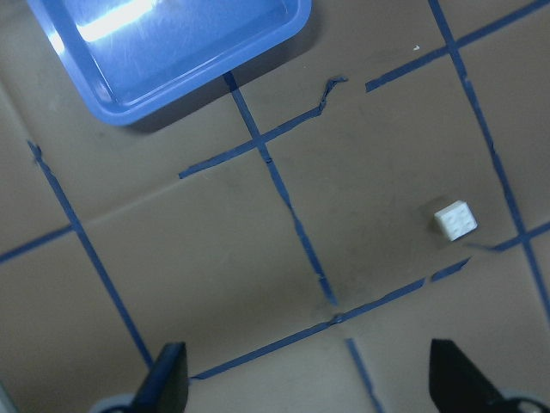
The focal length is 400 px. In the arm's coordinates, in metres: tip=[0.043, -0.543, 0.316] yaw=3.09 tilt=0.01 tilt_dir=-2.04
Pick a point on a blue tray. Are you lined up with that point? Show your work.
Blue tray: pixel (132, 55)
Going straight down, the gripper lands at: (286, 228)
Gap right in the picture ≈ -0.168 m
Gap up in the picture ≈ 0.202 m
Picture right, in the arm's axes = (cos(yaw), sin(yaw)) = (cos(3.09), sin(3.09)) = (-0.999, 0.052)
Picture up, in the arm's axes = (-sin(yaw), cos(yaw)) = (-0.052, -0.999)
Move = gap right × picture right + gap up × picture up = -0.168 × (-0.999, 0.052) + 0.202 × (-0.052, -0.999) = (0.157, -0.211) m
Target = tip + move = (0.043, -0.543) + (0.157, -0.211) = (0.200, -0.754) m
Length of the move = √(0.157² + (-0.211)²) = 0.263 m
Lined up (within 0.02 m)? 0.263 ≥ 0.02, so no
